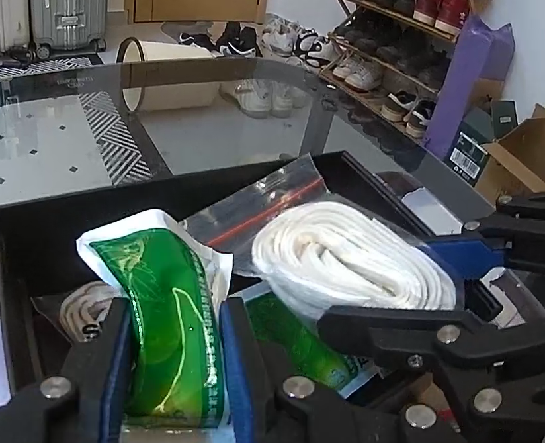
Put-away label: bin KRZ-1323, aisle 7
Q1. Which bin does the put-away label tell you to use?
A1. The label says to use bin KRZ-1323.

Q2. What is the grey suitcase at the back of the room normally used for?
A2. Carrying belongings when travelling

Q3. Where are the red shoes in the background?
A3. The red shoes are on the top visible shelf of the rack.

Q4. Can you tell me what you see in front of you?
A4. I see dark gripper fingers around a shiny green packet and a bagged bundle of white cord at a black box, with shoes, a suitcase and a cardboard box in the background.

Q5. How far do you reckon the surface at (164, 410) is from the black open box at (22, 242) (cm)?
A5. 9.0 centimetres

